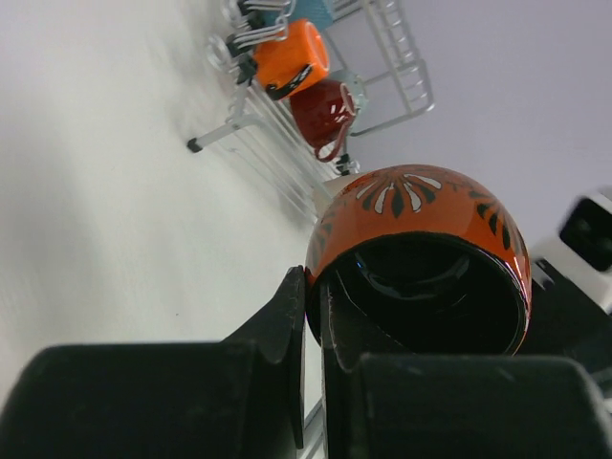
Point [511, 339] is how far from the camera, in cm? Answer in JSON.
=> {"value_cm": 12.9}
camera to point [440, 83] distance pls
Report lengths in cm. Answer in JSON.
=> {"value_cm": 78.8}
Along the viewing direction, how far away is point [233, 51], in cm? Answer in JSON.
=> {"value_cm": 47.3}
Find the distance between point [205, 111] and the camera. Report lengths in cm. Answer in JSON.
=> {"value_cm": 46.8}
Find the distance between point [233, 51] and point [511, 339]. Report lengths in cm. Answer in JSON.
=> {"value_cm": 46.6}
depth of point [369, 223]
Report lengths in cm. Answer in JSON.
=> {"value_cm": 11.6}
